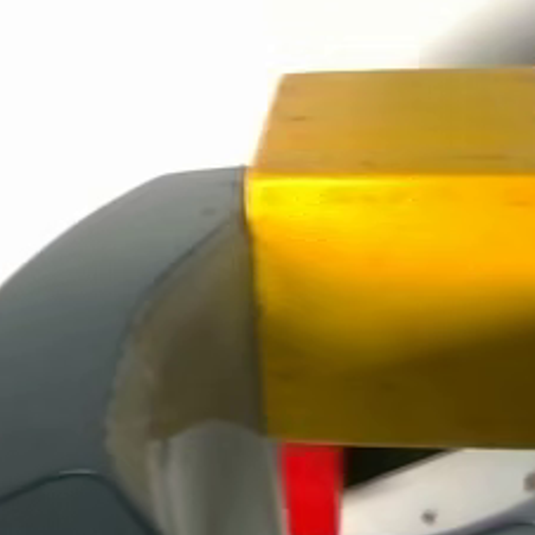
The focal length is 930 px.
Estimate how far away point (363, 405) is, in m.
0.112
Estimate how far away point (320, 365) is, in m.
0.111
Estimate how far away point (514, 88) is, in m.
0.123
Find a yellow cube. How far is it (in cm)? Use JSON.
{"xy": [422, 202], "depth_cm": 9.9}
